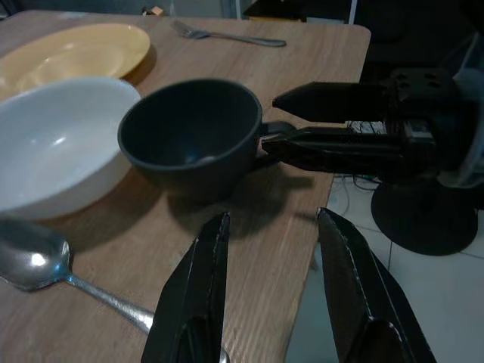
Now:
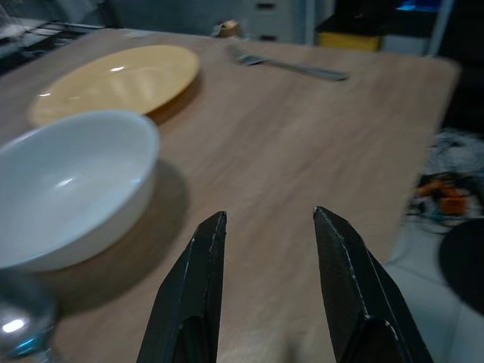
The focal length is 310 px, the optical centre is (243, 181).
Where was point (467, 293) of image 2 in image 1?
[395, 234]
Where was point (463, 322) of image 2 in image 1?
[395, 258]
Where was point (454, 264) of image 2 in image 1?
[384, 212]
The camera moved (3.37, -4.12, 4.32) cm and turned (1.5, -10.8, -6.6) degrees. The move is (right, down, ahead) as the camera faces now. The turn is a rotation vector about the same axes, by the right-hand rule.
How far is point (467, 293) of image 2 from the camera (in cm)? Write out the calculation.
Same point in image 1: (395, 234)
Lens distortion: small
Without the rotation = (395, 234) rotated by (-1.5, 10.8, 6.6) degrees = (468, 272)
Disparity in y = 272 - 293 = -21 px
Pixels from centre = 272 - 181 = 91 px
Depth = (focal length · move down - pixels from centre · move ahead) / disparity = (310 · (-4.12) - 91 · 4.32) / (-21) = (-1277.2 - 393.12) / (-21) = -1670.32 / (-21) = 79.5 cm
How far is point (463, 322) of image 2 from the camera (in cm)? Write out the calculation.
Same point in image 1: (395, 258)
Lens distortion: small
Without the rotation = (395, 258) rotated by (-1.5, 10.8, 6.6) degrees = (465, 299)
Disparity in y = 299 - 322 = -23 px
Pixels from centre = 299 - 181 = 118 px
Depth = (focal length · move down - pixels from centre · move ahead) / disparity = (310 · (-4.12) - 118 · 4.32) / (-23) = (-1277.2 - 509.76) / (-23) = -1786.96 / (-23) = 77.7 cm
